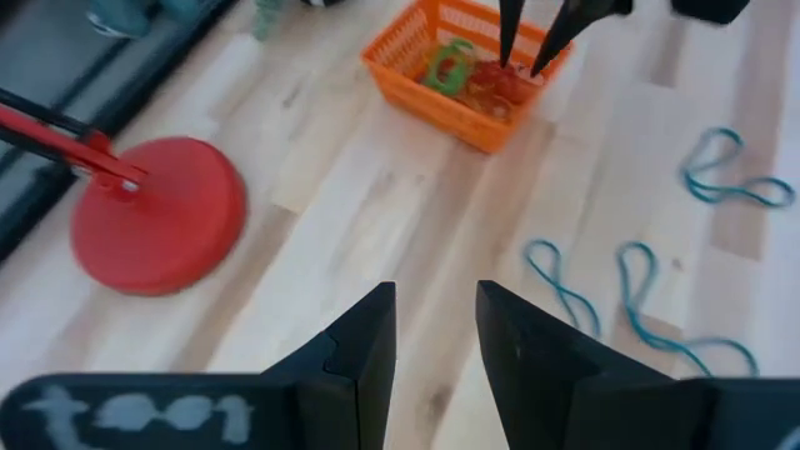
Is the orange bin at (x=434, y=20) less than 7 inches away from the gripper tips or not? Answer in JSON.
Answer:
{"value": false}
